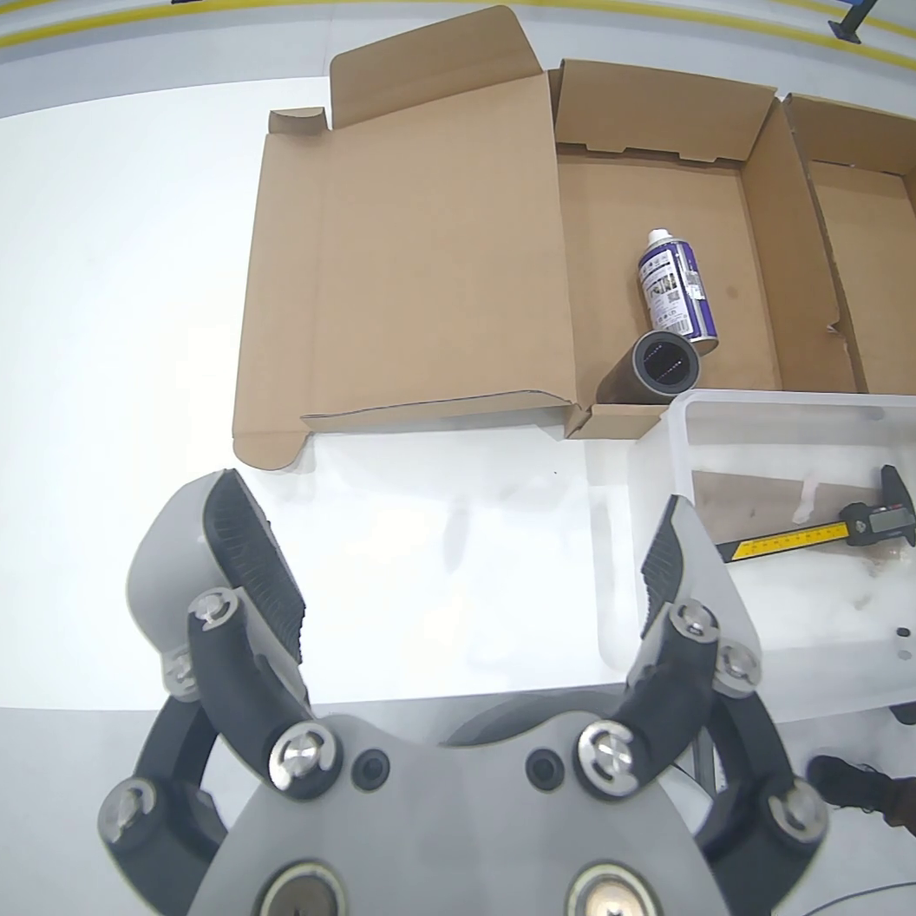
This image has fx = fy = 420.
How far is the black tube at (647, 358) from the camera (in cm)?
30.0
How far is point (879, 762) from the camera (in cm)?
30.4
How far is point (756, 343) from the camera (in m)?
0.368
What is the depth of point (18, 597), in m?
0.310
